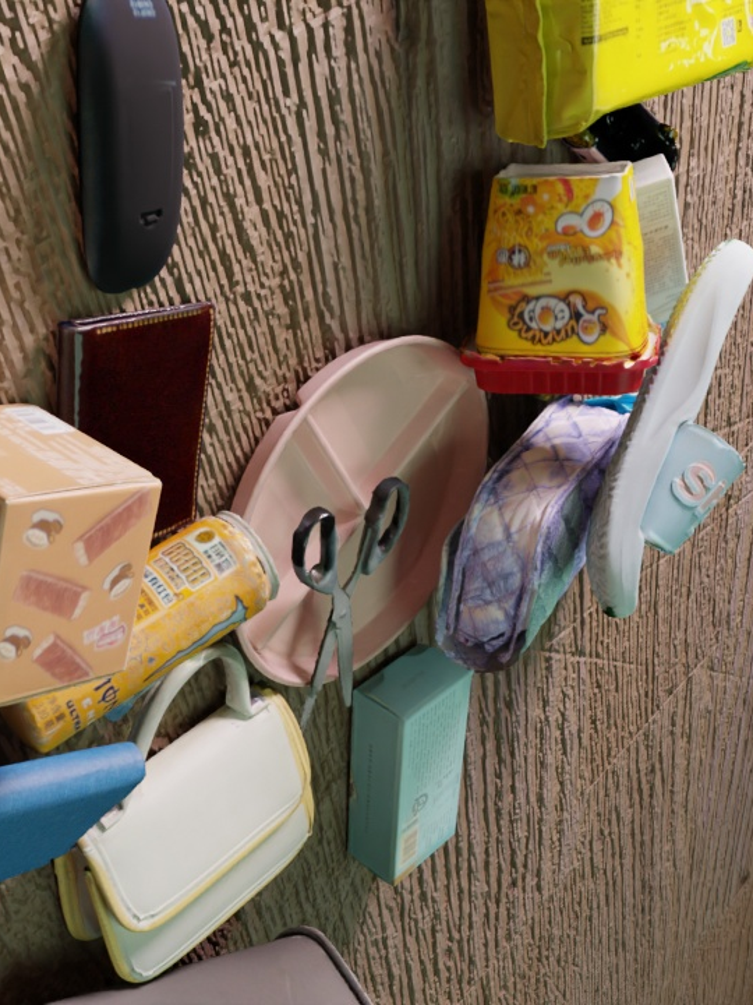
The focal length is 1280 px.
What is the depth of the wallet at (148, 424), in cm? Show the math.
Edges: (166, 307), (158, 538)
Actual span ≈ 11.3 cm
Span in pixels = sqrt((166 - 158)^2 + (538 - 307)^2) = 231 px
Distance from the camera = focal length * actual span / span in pixels = 1280 * 11.3 / 231 = 62.6 cm
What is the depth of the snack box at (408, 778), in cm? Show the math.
Edges: (416, 646), (393, 883)
Actual span ≈ 17.5 cm
Span in pixels = sqrt((416 - 393)^2 + (883 - 646)^2) = 238 px
Distance from the camera = focal length * actual span / span in pixels = 1280 * 17.5 / 238 = 94.1 cm
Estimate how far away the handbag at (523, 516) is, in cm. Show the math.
Edges: (633, 395), (468, 668)
Actual span ≈ 21.8 cm
Span in pixels = sqrt((633 - 468)^2 + (668 - 395)^2) = 319 px
Distance from the camera = focal length * actual span / span in pixels = 1280 * 21.8 / 319 = 87.5 cm
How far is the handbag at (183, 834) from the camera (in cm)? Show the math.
Edges: (67, 929), (290, 706)
Actual span ≈ 18.4 cm
Span in pixels = sqrt((290 - 67)^2 + (929 - 706)^2) = 315 px
Distance from the camera = focal length * actual span / span in pixels = 1280 * 18.4 / 315 = 74.8 cm
